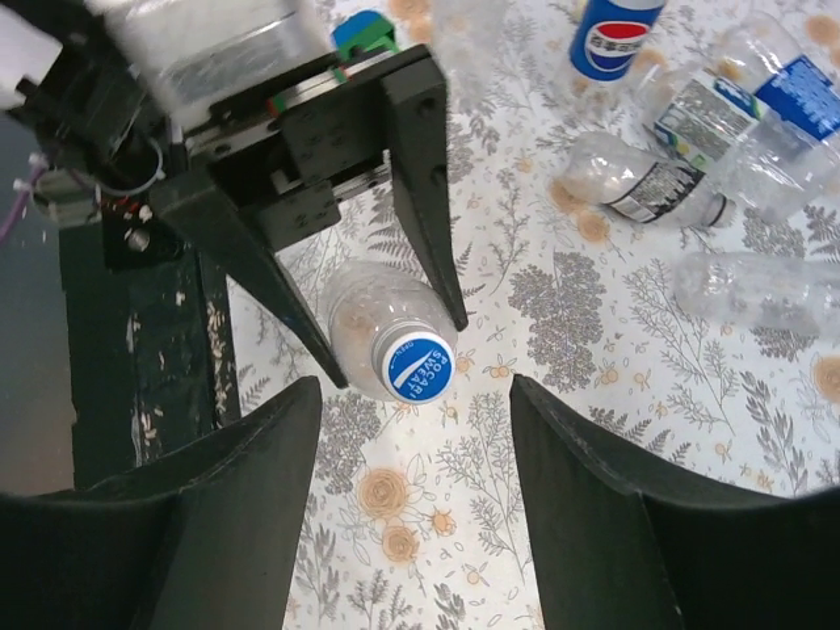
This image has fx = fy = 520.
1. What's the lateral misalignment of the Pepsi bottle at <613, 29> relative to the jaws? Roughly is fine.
Right 15 cm.
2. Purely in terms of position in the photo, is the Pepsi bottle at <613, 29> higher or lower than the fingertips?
Higher.
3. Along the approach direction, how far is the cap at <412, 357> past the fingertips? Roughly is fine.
3 cm.
